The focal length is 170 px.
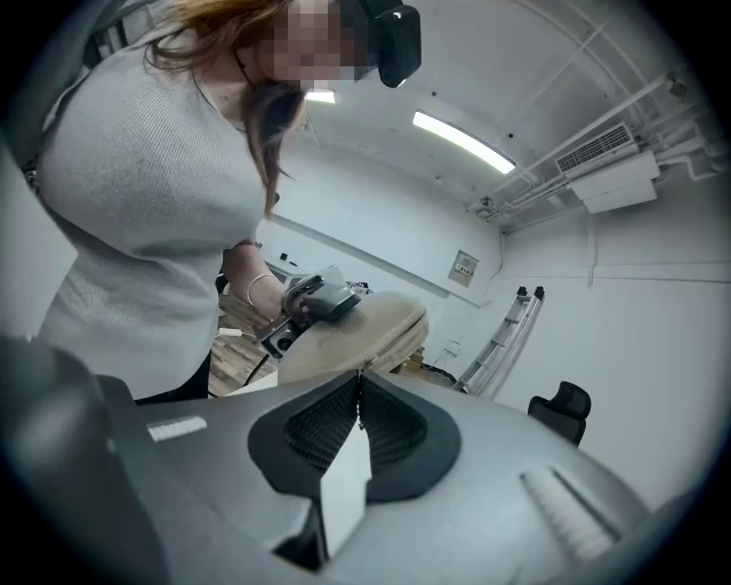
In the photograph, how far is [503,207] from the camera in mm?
2094

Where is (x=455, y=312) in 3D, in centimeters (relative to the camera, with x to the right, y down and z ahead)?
(158.5, 43.1, 274.3)

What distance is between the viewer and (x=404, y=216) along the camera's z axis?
268.7 centimetres

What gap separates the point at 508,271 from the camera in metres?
2.325

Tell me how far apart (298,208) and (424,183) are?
2231 millimetres

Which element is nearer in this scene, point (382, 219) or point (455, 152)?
point (455, 152)

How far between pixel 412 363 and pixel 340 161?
365.8 centimetres

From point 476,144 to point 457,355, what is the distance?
10.014 feet

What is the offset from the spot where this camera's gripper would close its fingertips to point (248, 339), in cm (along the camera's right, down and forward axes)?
(-120.5, 50.5, 149.2)

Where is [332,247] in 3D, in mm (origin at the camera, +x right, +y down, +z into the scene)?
(-496, -666, 2808)

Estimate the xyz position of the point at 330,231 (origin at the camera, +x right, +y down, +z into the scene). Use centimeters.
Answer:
(-53.4, -93.4, 277.7)

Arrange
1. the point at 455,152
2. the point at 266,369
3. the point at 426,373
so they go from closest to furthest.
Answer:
the point at 266,369 → the point at 455,152 → the point at 426,373

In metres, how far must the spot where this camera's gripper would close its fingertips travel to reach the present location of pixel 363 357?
0.011

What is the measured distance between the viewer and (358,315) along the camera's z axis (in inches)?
5.02

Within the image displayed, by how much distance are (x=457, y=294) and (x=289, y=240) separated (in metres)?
3.027

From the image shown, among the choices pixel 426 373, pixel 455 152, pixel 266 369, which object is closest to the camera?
pixel 266 369

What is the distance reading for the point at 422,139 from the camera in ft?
6.211

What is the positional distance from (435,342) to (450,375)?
65.7cm

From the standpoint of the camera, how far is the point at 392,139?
2.101 m

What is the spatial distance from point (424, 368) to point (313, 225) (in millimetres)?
3092

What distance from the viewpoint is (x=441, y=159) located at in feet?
6.760

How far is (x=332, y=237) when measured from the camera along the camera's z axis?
2783mm

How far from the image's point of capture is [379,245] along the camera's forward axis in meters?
2.745

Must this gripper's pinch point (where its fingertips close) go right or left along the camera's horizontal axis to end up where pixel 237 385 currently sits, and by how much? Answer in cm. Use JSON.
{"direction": "left", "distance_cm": 96.5}

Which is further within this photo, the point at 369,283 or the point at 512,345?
the point at 369,283

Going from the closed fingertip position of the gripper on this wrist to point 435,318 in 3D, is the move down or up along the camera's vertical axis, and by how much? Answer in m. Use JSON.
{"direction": "down", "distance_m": 0.471}

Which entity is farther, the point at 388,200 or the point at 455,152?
the point at 388,200
